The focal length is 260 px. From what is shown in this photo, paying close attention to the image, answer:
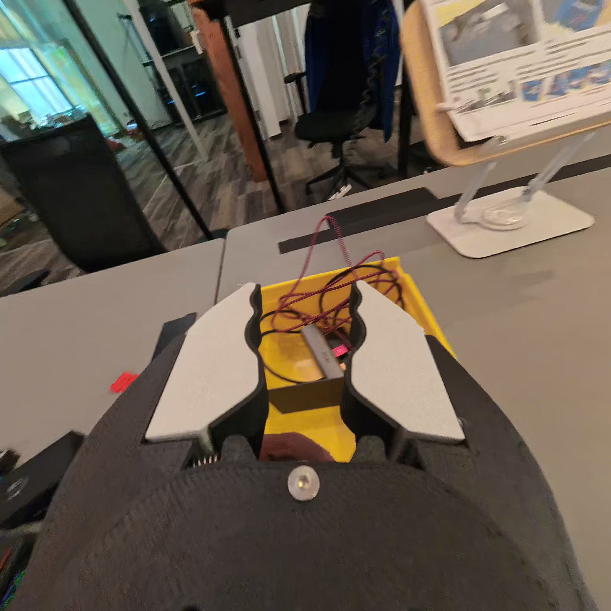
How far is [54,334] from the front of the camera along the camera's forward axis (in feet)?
1.955

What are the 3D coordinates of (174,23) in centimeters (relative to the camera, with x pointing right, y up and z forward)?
(-227.5, 491.4, 446.5)

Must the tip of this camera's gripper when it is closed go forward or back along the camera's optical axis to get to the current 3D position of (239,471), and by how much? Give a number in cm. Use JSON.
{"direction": "back", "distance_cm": 9.2}

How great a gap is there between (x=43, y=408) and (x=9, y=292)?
775 mm

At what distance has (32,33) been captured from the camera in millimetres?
3895

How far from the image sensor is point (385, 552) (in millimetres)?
41

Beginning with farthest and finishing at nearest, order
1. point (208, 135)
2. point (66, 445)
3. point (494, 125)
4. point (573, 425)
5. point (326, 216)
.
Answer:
point (208, 135) > point (326, 216) > point (66, 445) > point (494, 125) > point (573, 425)

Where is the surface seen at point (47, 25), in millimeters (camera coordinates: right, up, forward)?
(-3930, 4260, 3901)

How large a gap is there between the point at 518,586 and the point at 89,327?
0.759 meters

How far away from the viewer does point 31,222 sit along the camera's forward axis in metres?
3.592

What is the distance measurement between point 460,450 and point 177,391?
0.236ft

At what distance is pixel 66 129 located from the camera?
755 mm

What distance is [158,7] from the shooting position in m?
4.302

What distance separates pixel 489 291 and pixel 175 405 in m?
0.462

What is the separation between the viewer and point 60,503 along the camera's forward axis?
0.050 meters

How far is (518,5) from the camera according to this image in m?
0.340

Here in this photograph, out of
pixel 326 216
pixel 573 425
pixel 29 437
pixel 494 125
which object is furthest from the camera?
pixel 326 216

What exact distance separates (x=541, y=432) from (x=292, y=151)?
11.435 ft

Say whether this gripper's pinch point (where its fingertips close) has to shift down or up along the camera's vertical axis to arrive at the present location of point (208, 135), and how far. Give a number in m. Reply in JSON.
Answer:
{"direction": "up", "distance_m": 3.113}

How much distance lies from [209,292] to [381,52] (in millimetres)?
1984

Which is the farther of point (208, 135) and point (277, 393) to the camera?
point (208, 135)

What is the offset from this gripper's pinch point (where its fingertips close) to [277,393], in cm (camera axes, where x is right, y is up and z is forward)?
(-3.2, -11.1, 15.0)

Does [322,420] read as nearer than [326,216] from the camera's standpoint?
Yes

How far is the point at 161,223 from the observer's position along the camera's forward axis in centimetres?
258.4

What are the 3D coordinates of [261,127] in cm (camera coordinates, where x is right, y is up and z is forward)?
(-61.7, 250.7, 361.6)

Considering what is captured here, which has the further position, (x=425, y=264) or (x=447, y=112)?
(x=425, y=264)

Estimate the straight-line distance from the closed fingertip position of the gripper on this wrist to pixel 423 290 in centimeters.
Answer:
34.6
